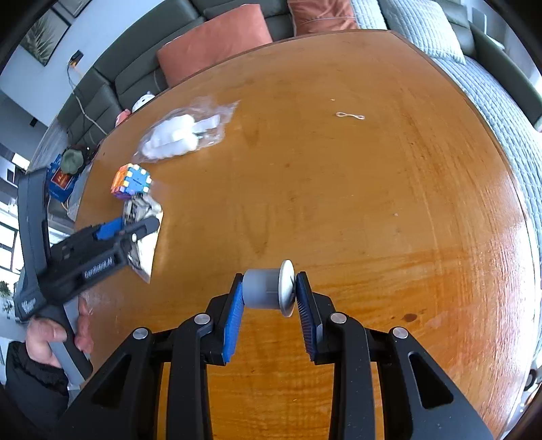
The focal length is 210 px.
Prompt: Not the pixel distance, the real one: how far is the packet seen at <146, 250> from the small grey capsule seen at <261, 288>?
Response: 14.6 centimeters

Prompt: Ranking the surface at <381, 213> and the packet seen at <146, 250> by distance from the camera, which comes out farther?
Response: the packet seen at <146, 250>

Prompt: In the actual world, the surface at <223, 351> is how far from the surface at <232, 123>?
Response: 22.8 centimeters

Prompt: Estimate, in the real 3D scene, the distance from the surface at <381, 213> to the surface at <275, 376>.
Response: 14.5 centimeters

